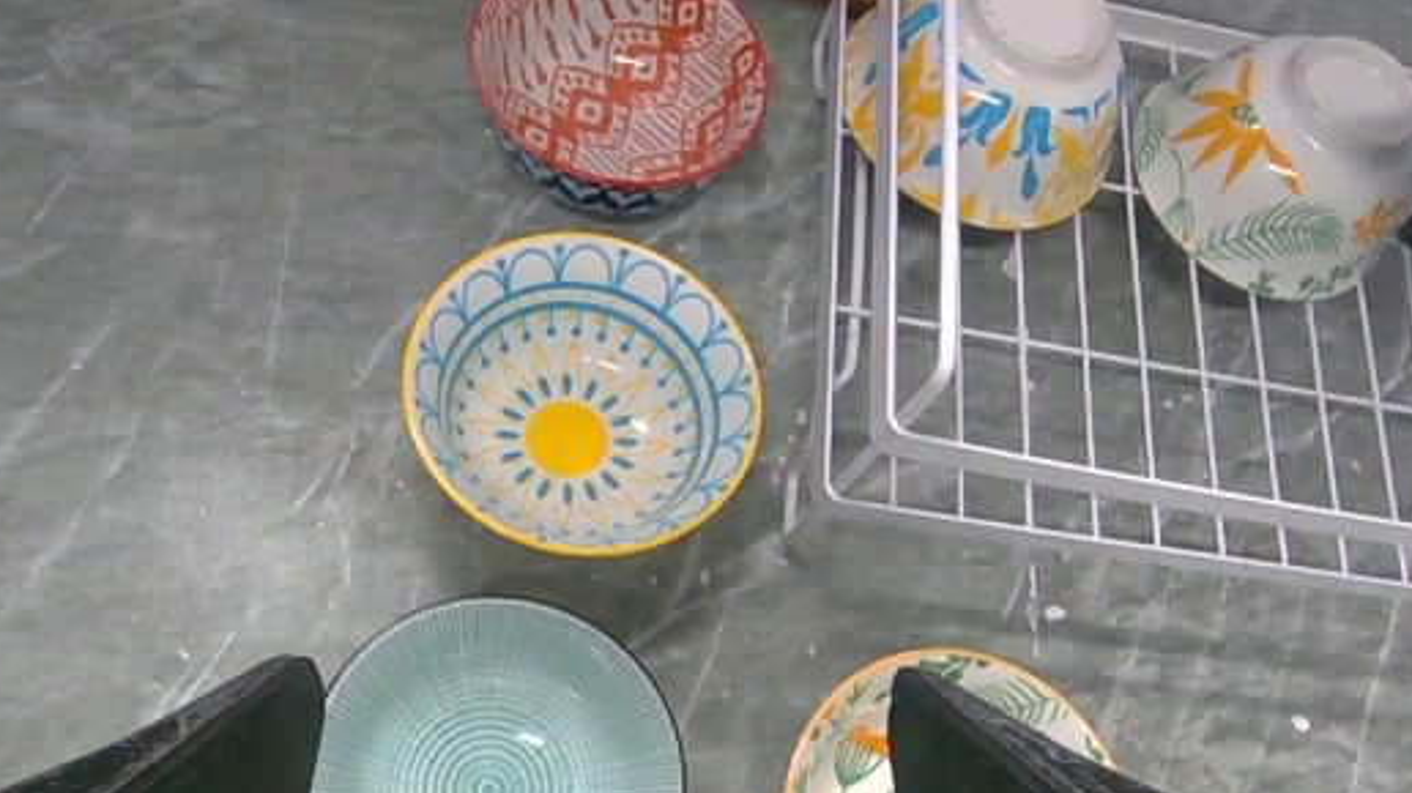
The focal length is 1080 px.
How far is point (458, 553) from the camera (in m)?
0.40
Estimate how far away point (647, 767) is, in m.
0.34
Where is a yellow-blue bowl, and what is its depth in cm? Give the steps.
Pixel: (581, 392)
Edges: (403, 395), (762, 395)
Size in pixels = 762 - 403 = 359 px
Real size: about 12.4 cm
Distance = focal length * real size / size in pixels = 1080 * 12.4 / 359 = 37.3 cm
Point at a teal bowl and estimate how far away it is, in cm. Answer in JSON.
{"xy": [496, 786], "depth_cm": 35.8}
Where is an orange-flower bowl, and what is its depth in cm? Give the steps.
Pixel: (1279, 129)
Edges: (1280, 36), (1280, 299)
Size in pixels = 299 - 36 = 263 px
Real size: about 10.3 cm
Distance = focal length * real size / size in pixels = 1080 * 10.3 / 263 = 42.3 cm
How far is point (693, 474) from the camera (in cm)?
38.8
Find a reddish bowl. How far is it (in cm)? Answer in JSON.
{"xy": [619, 69], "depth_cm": 45.8}
